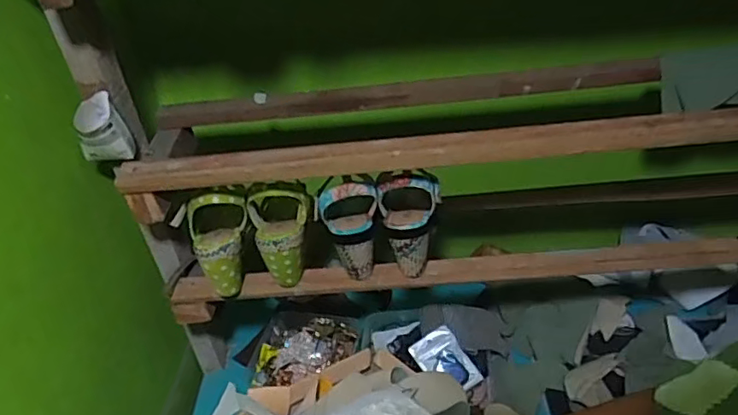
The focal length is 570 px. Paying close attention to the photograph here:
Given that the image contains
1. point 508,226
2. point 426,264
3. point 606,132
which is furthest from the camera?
point 508,226

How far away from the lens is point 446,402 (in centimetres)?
60.5

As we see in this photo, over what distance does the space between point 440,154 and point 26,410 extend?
0.54 metres

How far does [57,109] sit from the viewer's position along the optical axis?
693mm

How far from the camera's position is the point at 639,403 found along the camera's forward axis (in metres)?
0.41

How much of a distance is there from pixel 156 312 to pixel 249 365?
0.19m

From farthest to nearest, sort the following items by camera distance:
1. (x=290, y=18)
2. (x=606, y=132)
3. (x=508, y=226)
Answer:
(x=508, y=226)
(x=290, y=18)
(x=606, y=132)

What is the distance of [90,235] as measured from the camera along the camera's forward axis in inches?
30.50

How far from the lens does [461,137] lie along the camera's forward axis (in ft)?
2.22

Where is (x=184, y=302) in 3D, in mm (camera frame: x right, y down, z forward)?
(-261, 135, 806)

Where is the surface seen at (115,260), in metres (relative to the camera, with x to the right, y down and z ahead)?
(-0.366, 0.076, 0.822)

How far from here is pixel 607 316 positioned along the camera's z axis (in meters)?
0.96

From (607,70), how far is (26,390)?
2.698 feet

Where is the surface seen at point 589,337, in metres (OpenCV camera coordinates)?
(0.362, 0.213, 0.932)

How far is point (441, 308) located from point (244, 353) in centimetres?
36.5

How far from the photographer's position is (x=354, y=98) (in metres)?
0.80

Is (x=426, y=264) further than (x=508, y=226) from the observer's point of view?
No

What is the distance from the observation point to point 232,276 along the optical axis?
2.499ft

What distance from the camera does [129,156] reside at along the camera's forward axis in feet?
2.37

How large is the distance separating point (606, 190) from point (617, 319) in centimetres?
22.0

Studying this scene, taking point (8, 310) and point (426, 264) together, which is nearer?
point (8, 310)

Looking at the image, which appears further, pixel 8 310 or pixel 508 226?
pixel 508 226

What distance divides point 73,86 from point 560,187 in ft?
2.39
